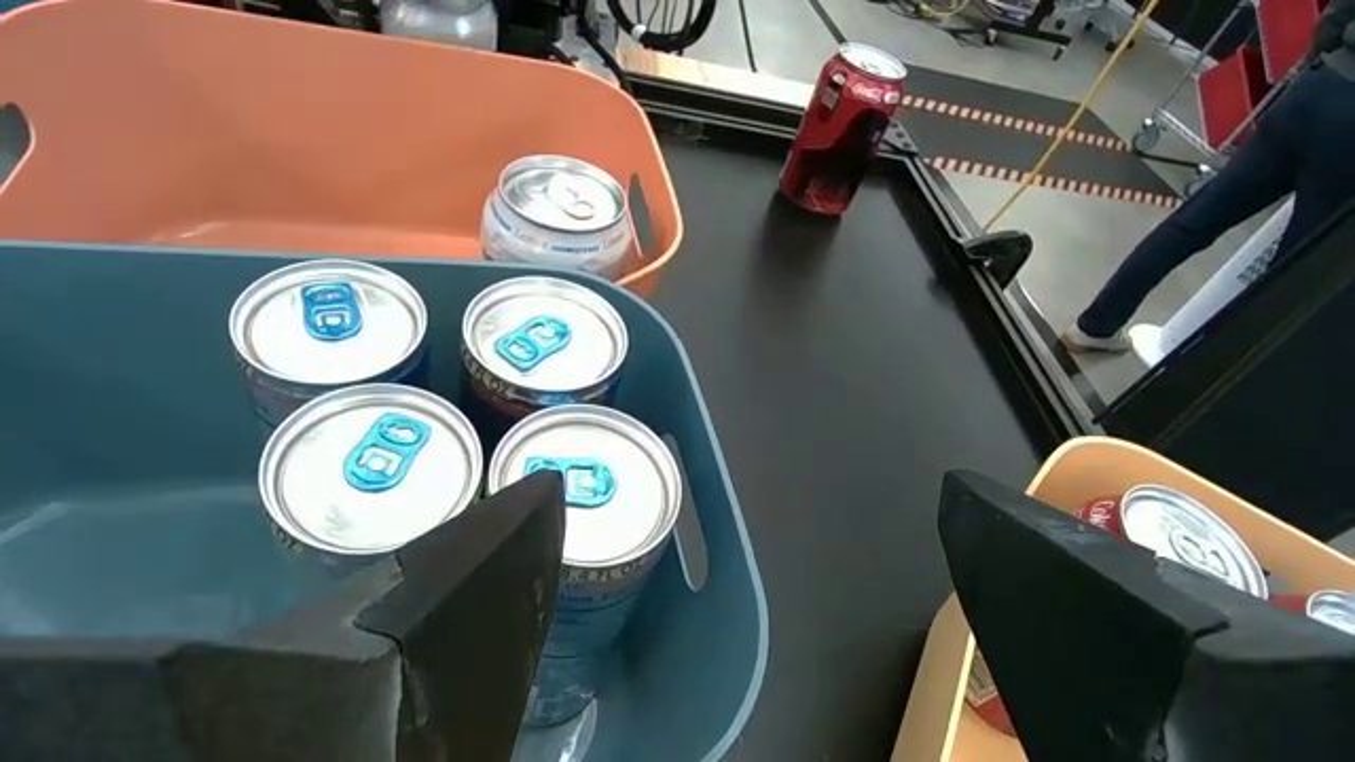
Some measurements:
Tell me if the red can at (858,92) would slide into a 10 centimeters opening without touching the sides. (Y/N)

Y.

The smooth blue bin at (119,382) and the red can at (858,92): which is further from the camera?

The red can.

